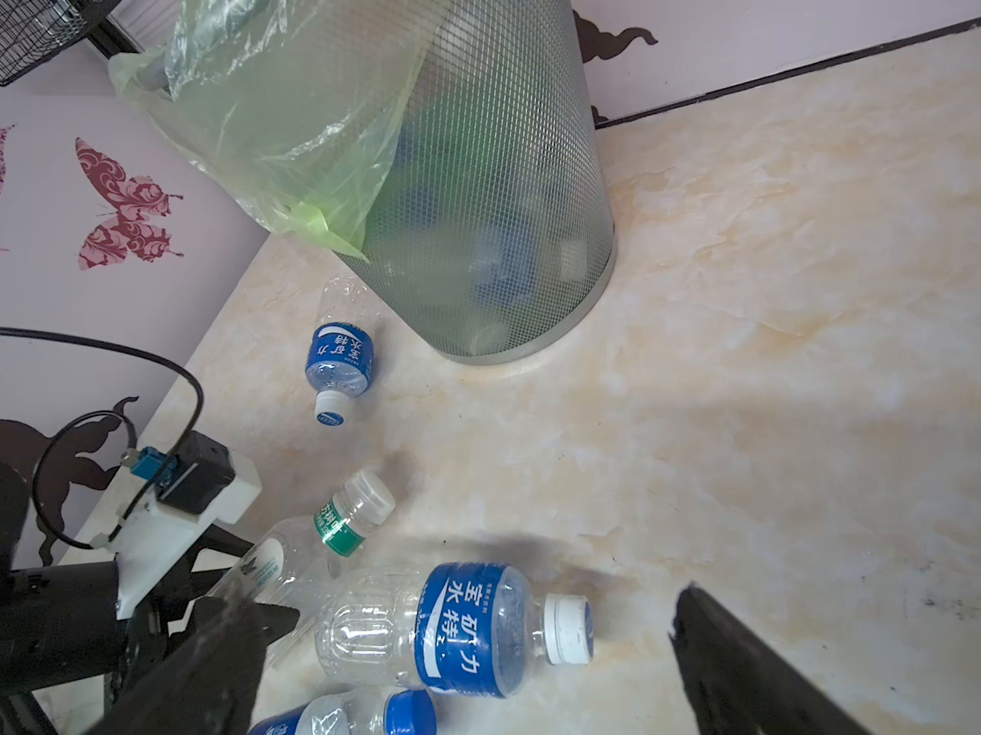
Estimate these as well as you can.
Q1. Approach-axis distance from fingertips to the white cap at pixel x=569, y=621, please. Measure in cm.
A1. 8.2 cm

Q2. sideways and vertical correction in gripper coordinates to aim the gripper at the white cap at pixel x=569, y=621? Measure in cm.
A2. 5.4 cm to the right, 12.2 cm down

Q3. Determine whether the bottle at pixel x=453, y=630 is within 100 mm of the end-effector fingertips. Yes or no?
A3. no

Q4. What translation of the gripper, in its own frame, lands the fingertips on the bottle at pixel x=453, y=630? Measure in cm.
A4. 0.5 cm to the left, 13.0 cm down, 8.3 cm forward

